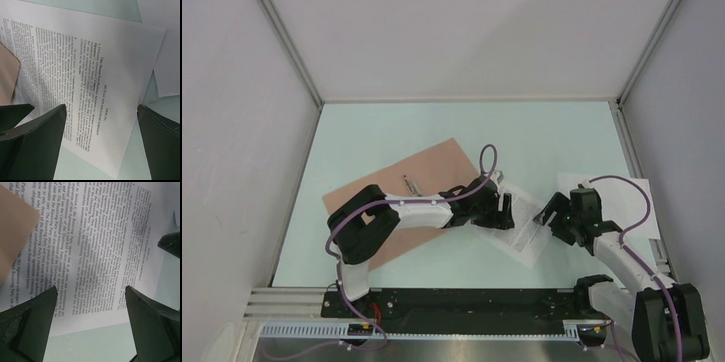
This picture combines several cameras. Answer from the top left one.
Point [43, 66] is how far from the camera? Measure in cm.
20.7

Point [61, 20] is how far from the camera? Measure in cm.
16.2

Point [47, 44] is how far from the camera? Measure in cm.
18.8

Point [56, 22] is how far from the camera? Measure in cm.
16.7

